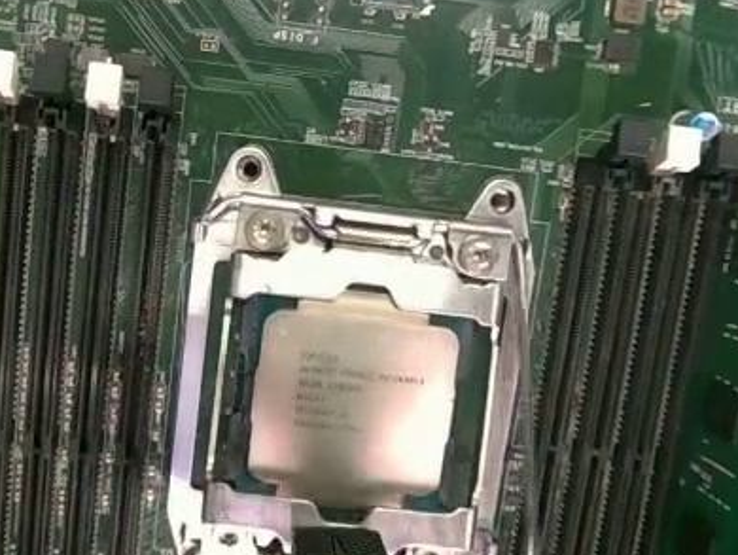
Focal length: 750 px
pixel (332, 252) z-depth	16 cm
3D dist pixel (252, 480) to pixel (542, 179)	9 cm
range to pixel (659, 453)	18 cm
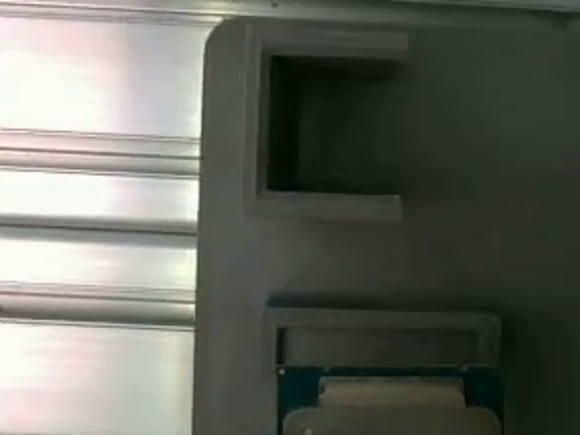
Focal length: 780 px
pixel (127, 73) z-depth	20 cm
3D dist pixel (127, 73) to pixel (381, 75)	7 cm
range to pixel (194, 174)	20 cm
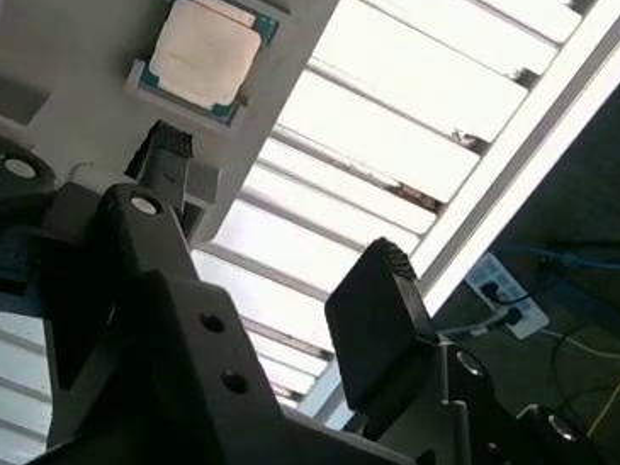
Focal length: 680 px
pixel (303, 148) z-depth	36 cm
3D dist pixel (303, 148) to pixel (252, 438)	29 cm
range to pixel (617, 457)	169 cm
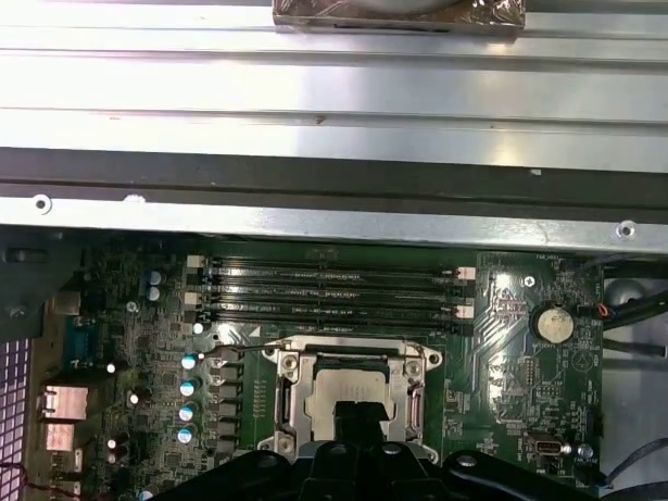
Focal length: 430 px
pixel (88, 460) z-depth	24 cm
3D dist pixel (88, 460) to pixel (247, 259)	14 cm
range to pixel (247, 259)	25 cm
